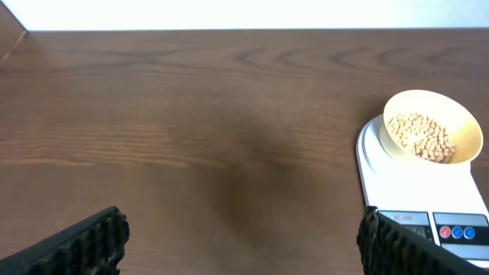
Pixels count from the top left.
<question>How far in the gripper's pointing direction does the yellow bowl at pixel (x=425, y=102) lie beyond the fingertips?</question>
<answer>27.0 centimetres or so.</answer>
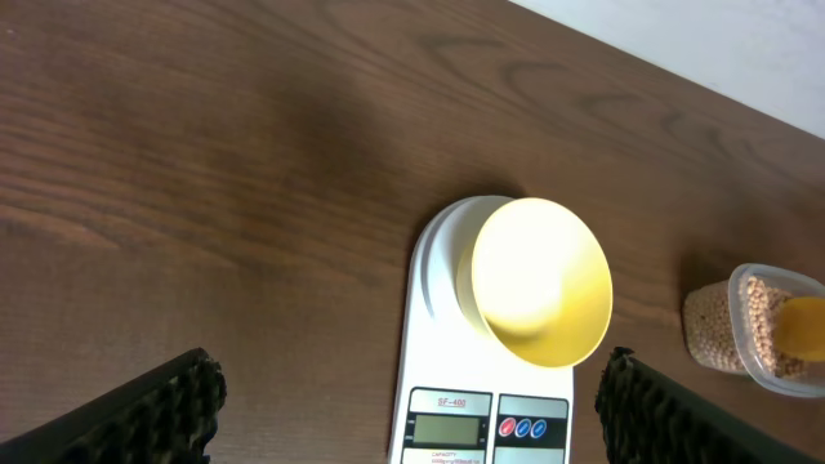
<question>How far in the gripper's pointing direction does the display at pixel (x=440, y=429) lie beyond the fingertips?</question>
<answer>13.5 centimetres or so.</answer>
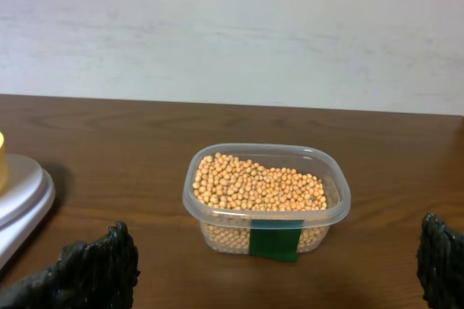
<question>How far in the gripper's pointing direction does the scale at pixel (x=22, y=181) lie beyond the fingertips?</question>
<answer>18.0 centimetres or so.</answer>
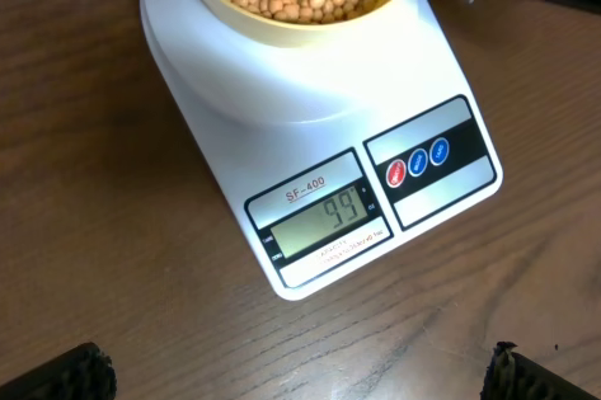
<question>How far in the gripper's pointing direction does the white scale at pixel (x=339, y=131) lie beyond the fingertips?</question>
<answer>15.3 centimetres or so.</answer>
